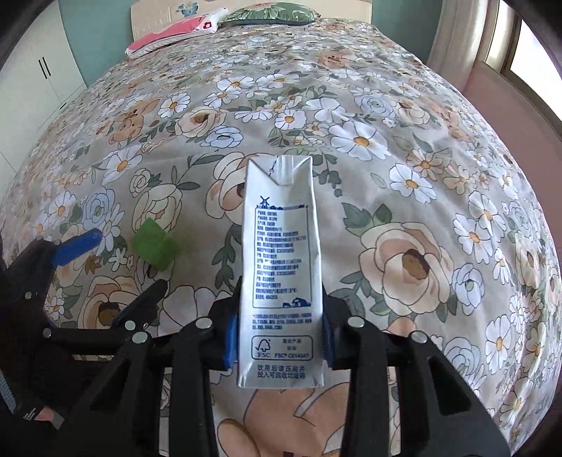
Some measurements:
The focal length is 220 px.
How far off is pixel (397, 132) from whoever took this picture, in mm? Roughly is fine.
~249mm.
What distance separates pixel (250, 173) from the camera, in mm? Roughly is fine.
~118mm.
Give me the depth of pixel (172, 245). I need it in mm. Roughly is fine.
~165mm.
How far does the camera sit from pixel (101, 230), in mm? Roughly is fine.
~191mm.
what depth is pixel (265, 287) at
I need it in mm. Roughly is fine.
~97mm.
Say the depth of pixel (140, 160). I need it in mm. Roughly is fine.
~236mm.
How far apart, point to point, are pixel (140, 160) and pixel (172, 245), in mm? Roughly is fine.
~161mm.
